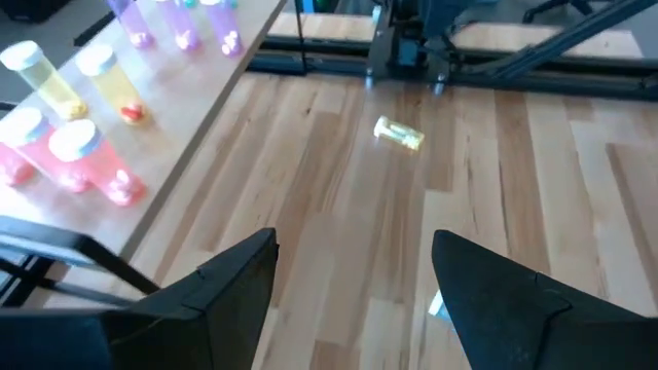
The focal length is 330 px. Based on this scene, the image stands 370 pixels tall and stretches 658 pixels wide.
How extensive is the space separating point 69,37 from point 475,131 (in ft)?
9.775

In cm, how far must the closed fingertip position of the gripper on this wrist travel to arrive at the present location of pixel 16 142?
23.1

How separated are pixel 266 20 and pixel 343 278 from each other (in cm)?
30.0

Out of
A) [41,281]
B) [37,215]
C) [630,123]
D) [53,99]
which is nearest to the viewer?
[37,215]

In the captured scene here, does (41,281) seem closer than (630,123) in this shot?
Yes

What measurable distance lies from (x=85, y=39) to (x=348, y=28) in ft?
8.411

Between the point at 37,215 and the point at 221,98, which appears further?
the point at 221,98

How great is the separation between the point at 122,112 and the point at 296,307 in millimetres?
240

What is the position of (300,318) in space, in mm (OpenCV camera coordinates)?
(-30, 128, 325)

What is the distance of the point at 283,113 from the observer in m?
0.499

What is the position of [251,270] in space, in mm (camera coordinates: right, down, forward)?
(-19, 20, 79)

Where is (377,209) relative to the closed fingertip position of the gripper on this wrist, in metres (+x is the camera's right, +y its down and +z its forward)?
(0.045, 0.006, 0.282)

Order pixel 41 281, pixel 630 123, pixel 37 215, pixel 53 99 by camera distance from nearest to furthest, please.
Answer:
pixel 37 215
pixel 53 99
pixel 41 281
pixel 630 123

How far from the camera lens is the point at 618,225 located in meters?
0.355

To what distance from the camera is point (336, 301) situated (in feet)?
1.090

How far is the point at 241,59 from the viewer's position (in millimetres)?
336

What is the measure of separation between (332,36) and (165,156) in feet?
1.429

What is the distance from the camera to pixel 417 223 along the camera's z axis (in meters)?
0.377

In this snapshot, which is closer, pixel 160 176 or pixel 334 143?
pixel 160 176

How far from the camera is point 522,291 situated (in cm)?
6.7

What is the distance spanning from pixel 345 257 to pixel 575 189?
0.921 feet

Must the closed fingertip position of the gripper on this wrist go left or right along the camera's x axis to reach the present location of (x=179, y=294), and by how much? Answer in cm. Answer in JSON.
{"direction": "left", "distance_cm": 3.9}

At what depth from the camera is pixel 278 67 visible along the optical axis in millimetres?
553

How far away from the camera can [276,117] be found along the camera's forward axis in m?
0.496

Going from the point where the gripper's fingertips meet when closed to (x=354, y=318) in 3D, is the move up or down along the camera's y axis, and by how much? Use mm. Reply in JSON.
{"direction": "down", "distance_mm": 107}

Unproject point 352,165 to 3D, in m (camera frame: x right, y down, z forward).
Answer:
(0.027, -0.028, 0.432)

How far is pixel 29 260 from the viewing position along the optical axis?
0.359 meters
